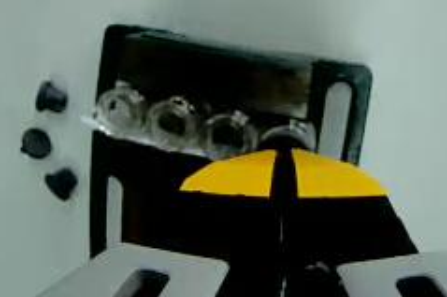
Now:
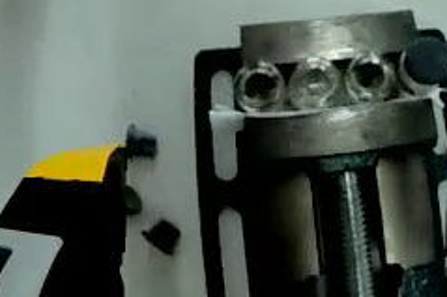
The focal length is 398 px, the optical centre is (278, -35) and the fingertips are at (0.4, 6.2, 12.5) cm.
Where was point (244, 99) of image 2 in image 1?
[111, 117]
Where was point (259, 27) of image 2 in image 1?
[144, 36]
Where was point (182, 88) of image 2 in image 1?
[91, 58]
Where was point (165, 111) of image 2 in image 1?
[76, 75]
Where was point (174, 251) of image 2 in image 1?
[69, 196]
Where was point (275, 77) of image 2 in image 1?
[139, 104]
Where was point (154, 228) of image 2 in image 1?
[57, 173]
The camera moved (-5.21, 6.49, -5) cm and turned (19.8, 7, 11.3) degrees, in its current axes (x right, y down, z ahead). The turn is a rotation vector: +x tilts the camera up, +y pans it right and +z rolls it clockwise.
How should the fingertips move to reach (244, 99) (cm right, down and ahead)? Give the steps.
Same point in image 1: (111, 117)
Lens distortion: too large to triangulate
Depth ≈ 15.4 cm
Right of the camera ≈ -1.4 cm
Down from the camera ≈ 5.5 cm
From the fingertips = (right, down, depth) − fingertips = (-1.4, 5.5, 15.4) − (0.4, 6.2, 12.5) = (-1.8, -0.7, 2.9) cm
Is that point where the fingertips would close? no
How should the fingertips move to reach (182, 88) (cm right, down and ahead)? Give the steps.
Same point in image 1: (91, 58)
Lens distortion: large, but it mostly cancels out here
With the camera's turn undone = (91, 58) rotated by (-19.8, -7, -11.3) degrees = (29, 290)
Shift in y = 290 − 88 = 202 px
Pixels from centre = 290 − (-35) = 325 px
Depth = (focal length × move down − pixels from centre × move ahead) ÷ shift = (398 × 6.49 − 325 × (-5)) ÷ 202 = (2583.02 − (-1625)) ÷ 202 = 4208.02 ÷ 202 = 20.8 cm
Right of the camera ≈ -5.3 cm
Down from the camera ≈ 6.8 cm
From the fingertips = (right, down, depth) − fingertips = (-5.3, 6.8, 20.8) − (0.4, 6.2, 12.5) = (-5.7, 0.6, 8.3) cm
Is that point where the fingertips would close? no
